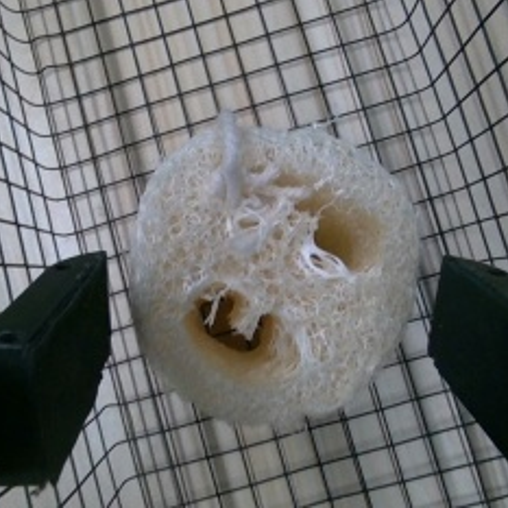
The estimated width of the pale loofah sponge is 2.2in.
